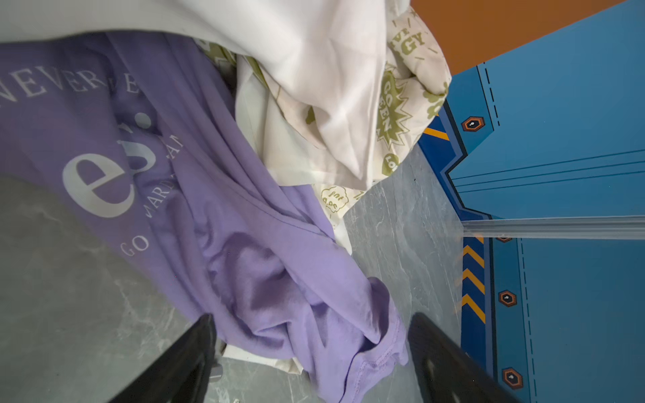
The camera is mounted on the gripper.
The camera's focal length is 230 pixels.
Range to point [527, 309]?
65.7 centimetres
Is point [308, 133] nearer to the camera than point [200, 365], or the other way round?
point [200, 365]
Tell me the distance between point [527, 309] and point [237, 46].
93.4 centimetres
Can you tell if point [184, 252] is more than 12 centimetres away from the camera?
yes
